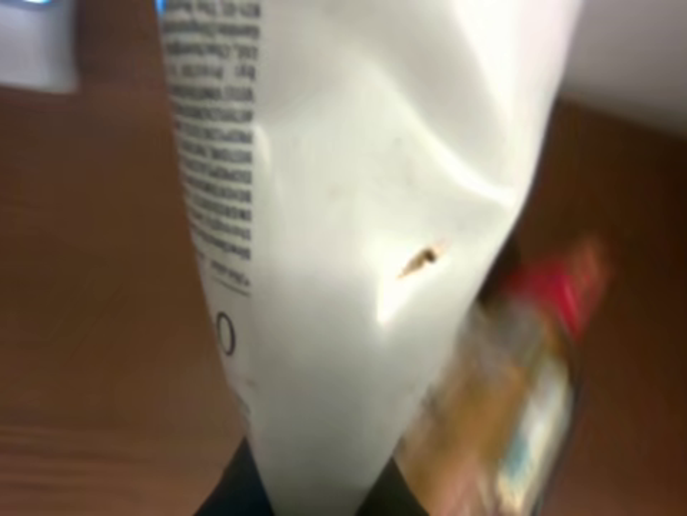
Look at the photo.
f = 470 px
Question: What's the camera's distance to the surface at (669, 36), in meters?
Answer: 0.474 m.

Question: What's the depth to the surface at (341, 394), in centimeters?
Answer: 6.4 cm.

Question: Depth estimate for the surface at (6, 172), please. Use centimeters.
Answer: 32.3 cm.

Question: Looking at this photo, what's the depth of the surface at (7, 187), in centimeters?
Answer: 32.1 cm.

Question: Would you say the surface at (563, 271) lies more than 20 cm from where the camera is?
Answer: Yep.

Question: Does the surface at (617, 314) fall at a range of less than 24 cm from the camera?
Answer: Nope.

